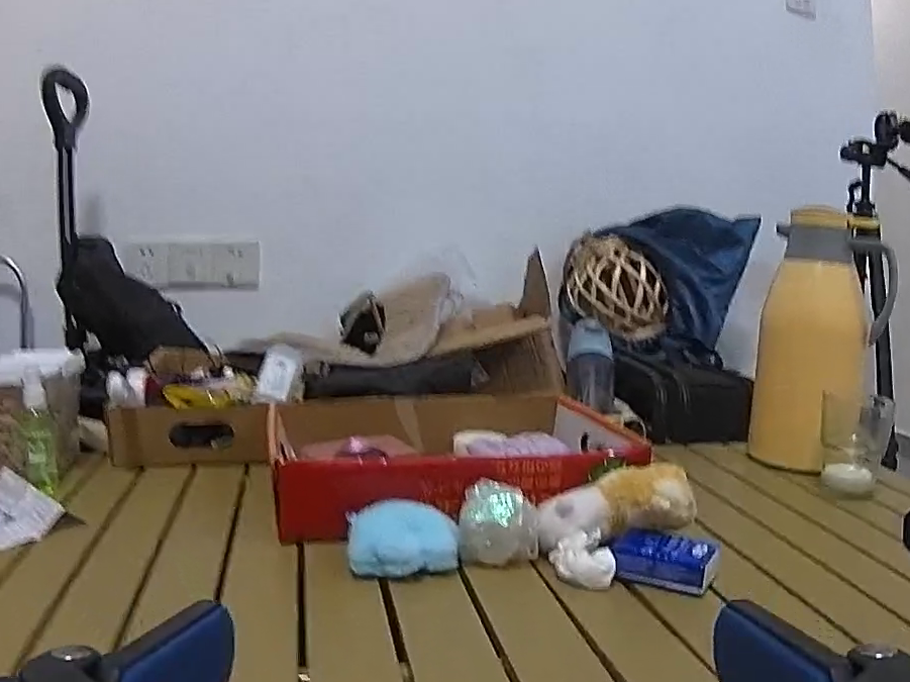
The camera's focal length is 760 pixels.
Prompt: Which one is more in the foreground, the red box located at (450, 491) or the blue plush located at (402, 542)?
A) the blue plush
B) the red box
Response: A) the blue plush

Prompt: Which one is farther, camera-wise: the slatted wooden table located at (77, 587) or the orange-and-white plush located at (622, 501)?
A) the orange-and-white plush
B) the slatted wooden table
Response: A) the orange-and-white plush

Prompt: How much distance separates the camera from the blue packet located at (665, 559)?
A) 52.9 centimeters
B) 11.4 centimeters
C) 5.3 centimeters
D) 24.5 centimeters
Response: A) 52.9 centimeters

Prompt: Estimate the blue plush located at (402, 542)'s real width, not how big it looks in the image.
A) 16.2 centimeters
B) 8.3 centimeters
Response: B) 8.3 centimeters

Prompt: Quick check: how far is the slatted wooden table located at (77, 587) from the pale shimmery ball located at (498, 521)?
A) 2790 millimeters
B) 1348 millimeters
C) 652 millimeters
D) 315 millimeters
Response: D) 315 millimeters

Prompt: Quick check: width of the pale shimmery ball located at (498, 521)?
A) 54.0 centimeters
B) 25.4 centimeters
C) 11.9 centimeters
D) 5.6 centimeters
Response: D) 5.6 centimeters

